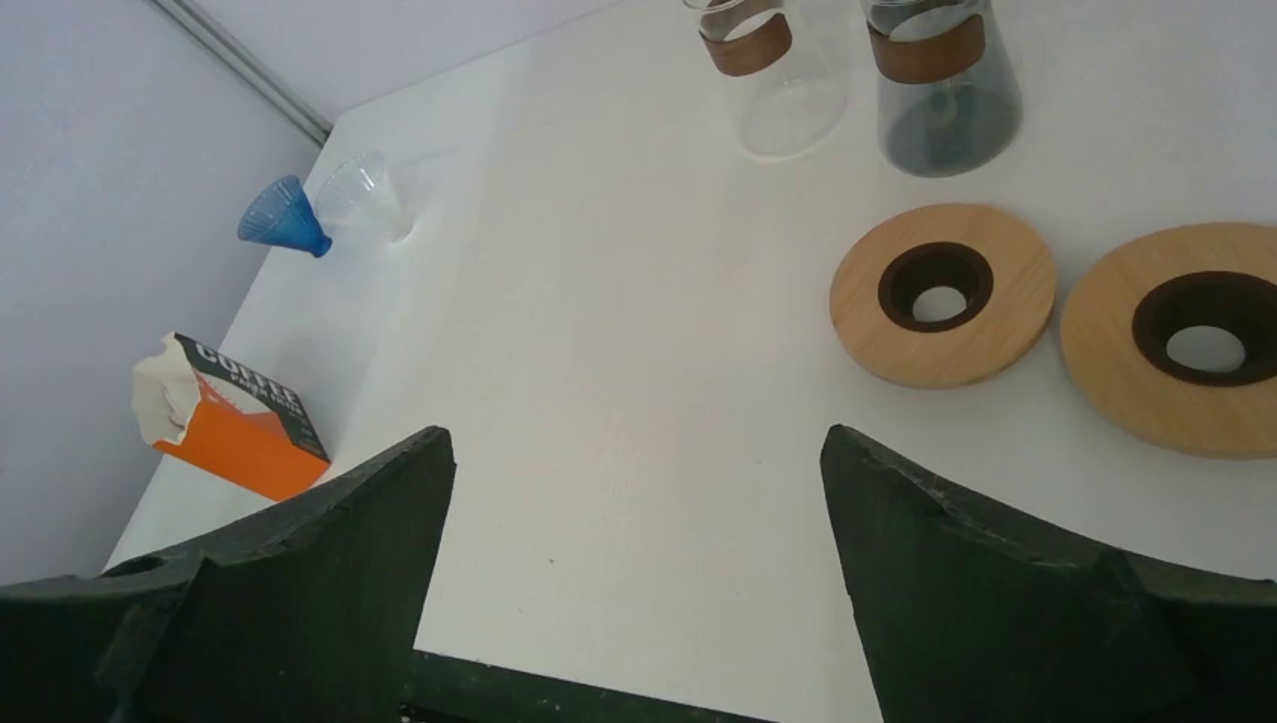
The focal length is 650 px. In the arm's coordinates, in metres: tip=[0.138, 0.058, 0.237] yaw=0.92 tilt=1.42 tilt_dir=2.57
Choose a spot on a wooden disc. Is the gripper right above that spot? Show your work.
Wooden disc: at (960, 247)
Where the gripper would land: (856, 596)
Gap right in the picture ~ 0.092 m
Gap up in the picture ~ 0.182 m
Picture right, in the arm's axes = (cos(yaw), sin(yaw)) = (cos(0.92), sin(0.92)) = (0.606, 0.796)
Picture up, in the arm's axes = (-sin(yaw), cos(yaw)) = (-0.796, 0.606)
Move = gap right * picture right + gap up * picture up = 0.092 * (0.606, 0.796) + 0.182 * (-0.796, 0.606) = (-0.089, 0.184) m
Target = tip + move = (0.138, 0.058) + (-0.089, 0.184) = (0.049, 0.242) m
Length of the move = sqrt((-0.089)**2 + 0.184**2) = 0.204 m
Lined up (within 0.02 m)? 0.204 >= 0.02, so no
